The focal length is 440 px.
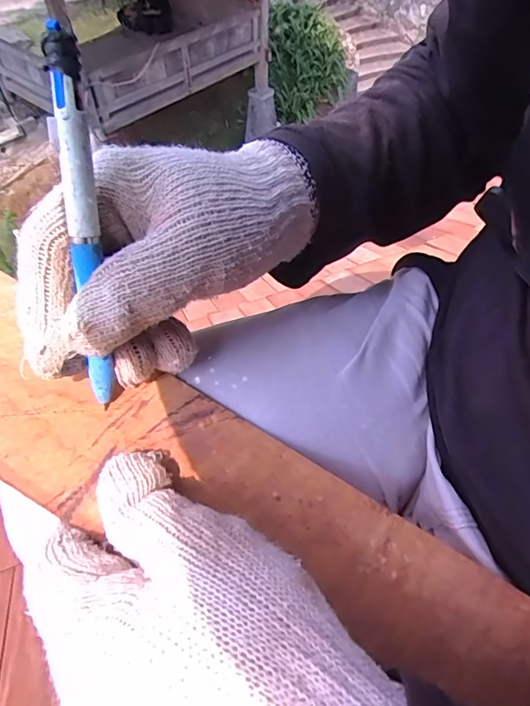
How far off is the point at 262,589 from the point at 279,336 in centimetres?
14.6

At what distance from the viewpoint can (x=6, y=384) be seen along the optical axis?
0.670 feet

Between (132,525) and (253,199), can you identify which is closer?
(132,525)

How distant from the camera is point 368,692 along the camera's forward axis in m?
0.12

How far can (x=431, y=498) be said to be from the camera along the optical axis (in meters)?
0.26

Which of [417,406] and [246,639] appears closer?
[246,639]

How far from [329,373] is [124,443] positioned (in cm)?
11.4

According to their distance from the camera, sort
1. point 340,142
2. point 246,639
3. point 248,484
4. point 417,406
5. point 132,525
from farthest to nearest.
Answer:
point 417,406, point 340,142, point 248,484, point 132,525, point 246,639

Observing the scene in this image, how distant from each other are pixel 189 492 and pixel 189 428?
0.03m

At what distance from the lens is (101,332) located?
169 millimetres

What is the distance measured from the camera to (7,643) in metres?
0.45

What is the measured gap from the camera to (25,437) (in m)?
0.19

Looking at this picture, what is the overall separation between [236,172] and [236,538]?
0.503 feet

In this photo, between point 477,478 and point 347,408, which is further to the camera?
point 347,408

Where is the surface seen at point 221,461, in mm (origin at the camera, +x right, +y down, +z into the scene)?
(-21, 51, 210)

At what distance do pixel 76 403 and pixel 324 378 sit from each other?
0.13 metres

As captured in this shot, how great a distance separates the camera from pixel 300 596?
13.8 cm

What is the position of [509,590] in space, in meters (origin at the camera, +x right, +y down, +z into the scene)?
(0.116, 0.112, 0.209)

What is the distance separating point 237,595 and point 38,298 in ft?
0.44

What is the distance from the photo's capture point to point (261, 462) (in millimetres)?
214

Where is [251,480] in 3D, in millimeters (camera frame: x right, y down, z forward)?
(-6, 60, 207)

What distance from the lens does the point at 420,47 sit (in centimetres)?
29.2

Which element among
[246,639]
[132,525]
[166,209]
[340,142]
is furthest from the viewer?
[340,142]
